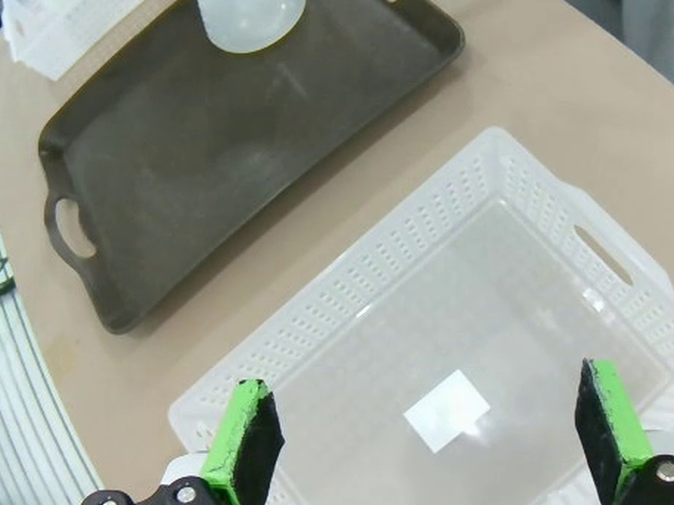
the small white label grasp width (millimeters) = 51
distance from camera to the small white label (millimeters) = 363
